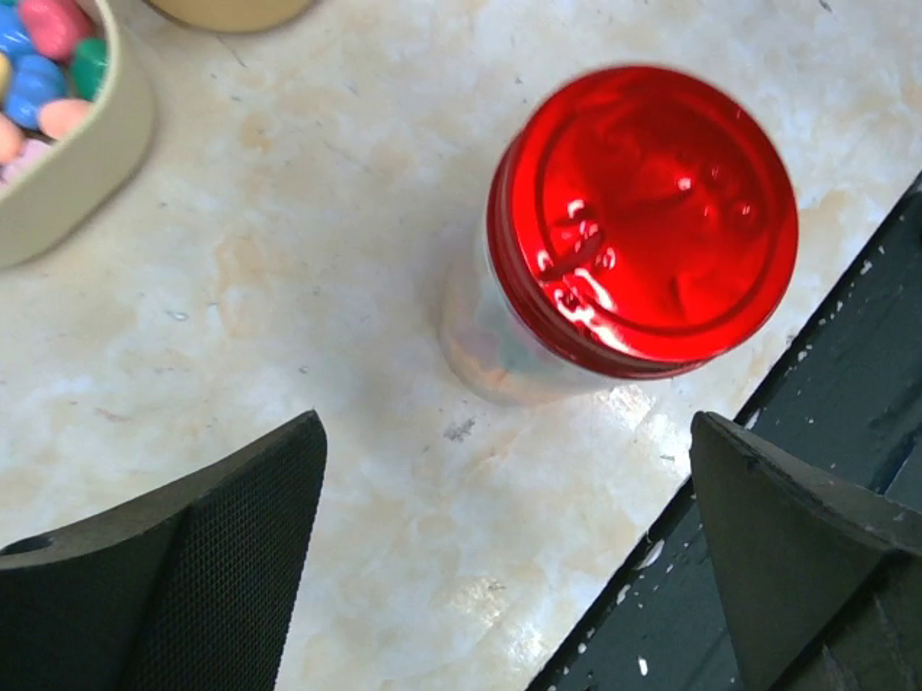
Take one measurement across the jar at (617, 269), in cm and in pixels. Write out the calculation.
True size ≈ 6.1 cm
Opposite edges: (579, 78), (639, 380)
Apparent size = √((639 - 579)² + (380 - 78)²) = 308 px
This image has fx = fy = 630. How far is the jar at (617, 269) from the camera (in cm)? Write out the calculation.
Depth = focal length · true size / apparent size = 630 · 6.1 / 308 = 12.5 cm
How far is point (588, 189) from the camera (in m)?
0.119
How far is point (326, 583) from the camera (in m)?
0.211
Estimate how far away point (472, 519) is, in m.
0.224
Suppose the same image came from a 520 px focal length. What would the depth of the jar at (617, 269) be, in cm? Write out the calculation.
Depth = focal length · true size / apparent size = 520 · 6.1 / 308 = 10.3 cm
